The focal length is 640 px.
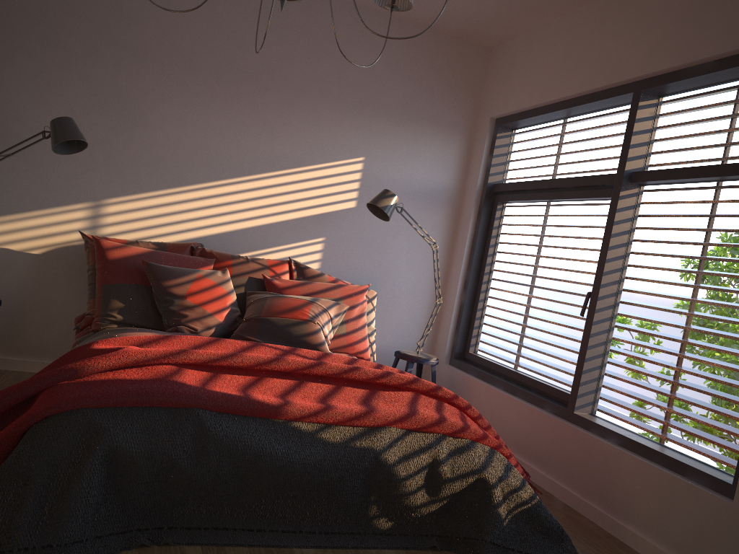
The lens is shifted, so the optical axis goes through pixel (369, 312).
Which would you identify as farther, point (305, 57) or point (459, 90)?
point (459, 90)

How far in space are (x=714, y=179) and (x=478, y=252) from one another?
205 cm

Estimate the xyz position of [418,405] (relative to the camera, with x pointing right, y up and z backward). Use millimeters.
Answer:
(218, -420, -2865)

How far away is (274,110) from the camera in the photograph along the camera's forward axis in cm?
452

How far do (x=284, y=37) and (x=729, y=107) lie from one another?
9.42 feet

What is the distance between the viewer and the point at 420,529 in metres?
2.67

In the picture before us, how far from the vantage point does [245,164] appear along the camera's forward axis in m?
4.51

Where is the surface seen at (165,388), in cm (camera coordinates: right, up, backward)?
(-76, -29, -240)

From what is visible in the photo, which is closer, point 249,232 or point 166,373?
point 166,373

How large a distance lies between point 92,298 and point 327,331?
1441 mm

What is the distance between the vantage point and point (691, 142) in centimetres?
328

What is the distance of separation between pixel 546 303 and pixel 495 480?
181 cm

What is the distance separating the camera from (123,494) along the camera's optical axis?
7.27ft

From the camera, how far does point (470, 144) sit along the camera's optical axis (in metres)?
5.08

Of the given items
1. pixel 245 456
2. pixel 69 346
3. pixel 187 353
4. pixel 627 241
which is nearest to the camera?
pixel 245 456

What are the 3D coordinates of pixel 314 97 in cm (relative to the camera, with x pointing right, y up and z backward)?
(-40, 154, -460)

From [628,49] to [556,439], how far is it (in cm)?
223

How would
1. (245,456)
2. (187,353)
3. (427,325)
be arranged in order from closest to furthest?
1. (245,456)
2. (187,353)
3. (427,325)

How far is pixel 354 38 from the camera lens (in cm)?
464

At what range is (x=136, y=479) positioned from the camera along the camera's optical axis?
2222mm

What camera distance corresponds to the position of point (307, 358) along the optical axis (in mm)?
3088

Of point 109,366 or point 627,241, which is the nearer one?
point 109,366

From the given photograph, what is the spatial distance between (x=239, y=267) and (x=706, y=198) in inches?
109
